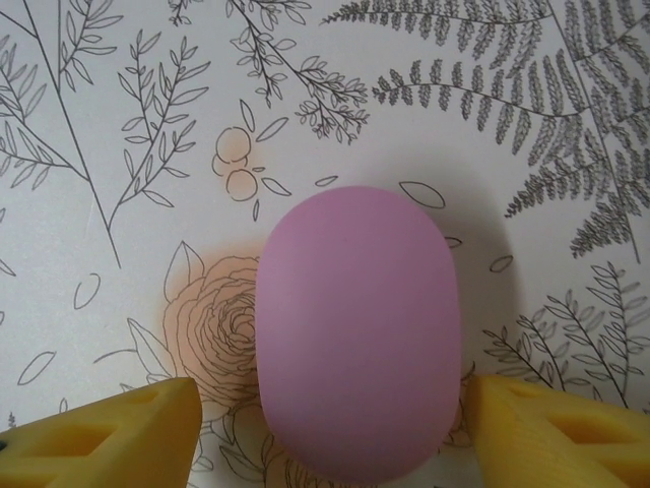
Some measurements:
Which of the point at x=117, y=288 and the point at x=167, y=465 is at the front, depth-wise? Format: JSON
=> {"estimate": "point at x=167, y=465"}
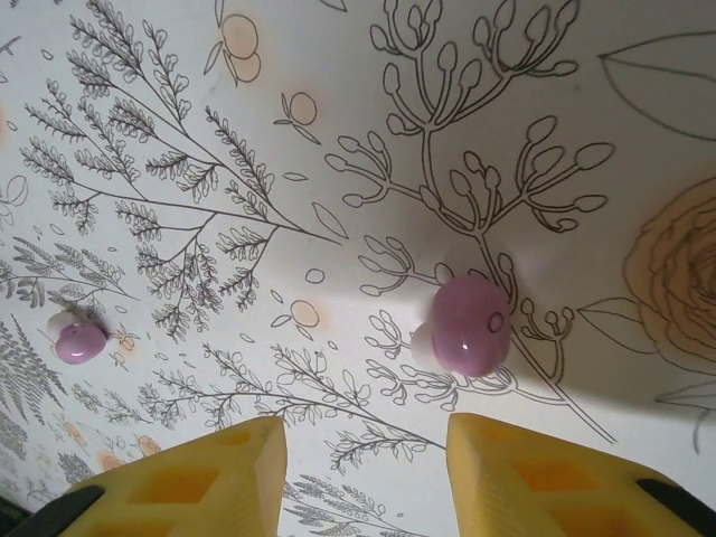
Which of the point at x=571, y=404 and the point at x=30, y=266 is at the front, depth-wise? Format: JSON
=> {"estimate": "point at x=571, y=404"}
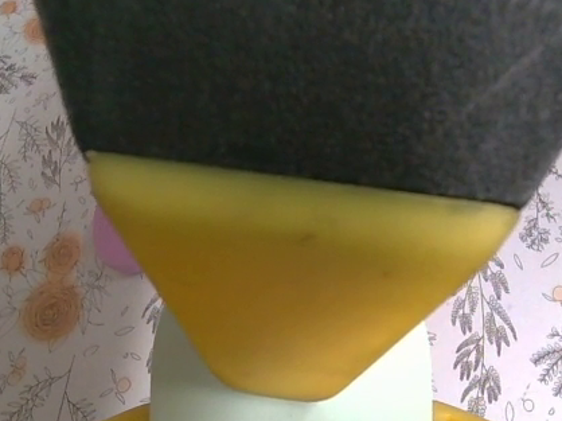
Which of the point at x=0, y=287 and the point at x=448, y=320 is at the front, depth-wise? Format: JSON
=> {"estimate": "point at x=448, y=320"}
